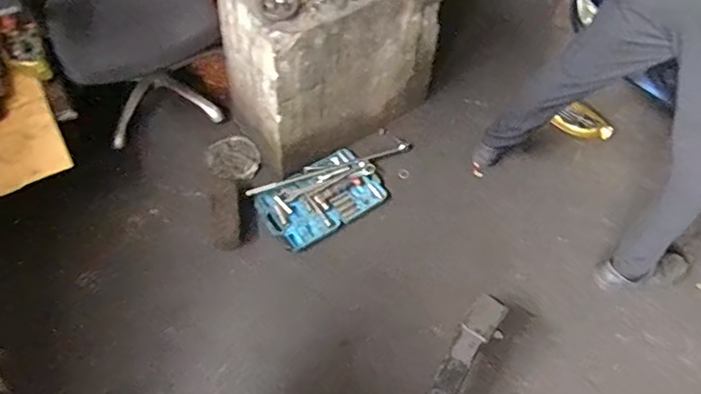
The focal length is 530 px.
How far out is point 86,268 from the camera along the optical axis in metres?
1.715

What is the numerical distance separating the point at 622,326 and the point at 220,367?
116.7cm

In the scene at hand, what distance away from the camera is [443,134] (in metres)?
2.045

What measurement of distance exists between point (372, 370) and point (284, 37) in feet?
3.164

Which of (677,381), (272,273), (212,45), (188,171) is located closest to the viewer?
(677,381)

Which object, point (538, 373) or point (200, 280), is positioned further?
point (200, 280)

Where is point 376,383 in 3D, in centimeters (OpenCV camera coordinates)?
(7.5, 53.2, 150.3)

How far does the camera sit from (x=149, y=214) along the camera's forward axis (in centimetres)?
186.0

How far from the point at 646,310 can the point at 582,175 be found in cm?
59.6

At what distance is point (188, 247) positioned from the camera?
176.7cm

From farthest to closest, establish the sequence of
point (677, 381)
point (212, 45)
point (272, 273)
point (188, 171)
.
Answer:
point (212, 45) > point (188, 171) > point (272, 273) > point (677, 381)

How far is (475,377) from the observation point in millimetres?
1454

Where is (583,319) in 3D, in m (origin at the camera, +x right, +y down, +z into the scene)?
(0.676, 0.355, 1.524)

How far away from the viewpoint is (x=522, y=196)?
184.8cm

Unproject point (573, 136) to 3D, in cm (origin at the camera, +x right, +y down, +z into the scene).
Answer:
(84.9, -23.1, 200.3)

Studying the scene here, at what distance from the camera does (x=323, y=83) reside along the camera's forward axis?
162.9 centimetres

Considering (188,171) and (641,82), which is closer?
(641,82)

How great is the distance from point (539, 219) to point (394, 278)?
1.827 ft

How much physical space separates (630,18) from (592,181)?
817 millimetres

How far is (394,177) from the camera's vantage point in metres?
1.945

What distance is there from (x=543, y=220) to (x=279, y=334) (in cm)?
95.2

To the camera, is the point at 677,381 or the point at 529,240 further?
the point at 529,240

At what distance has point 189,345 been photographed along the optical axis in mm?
1541
